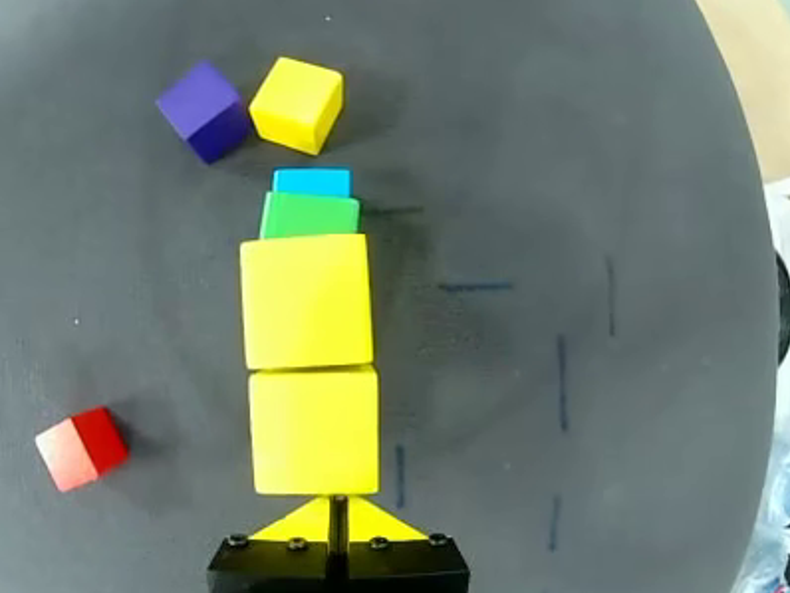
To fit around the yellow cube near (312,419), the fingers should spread 30mm.
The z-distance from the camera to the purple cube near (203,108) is 149mm.
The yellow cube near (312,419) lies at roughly 95mm from the camera.
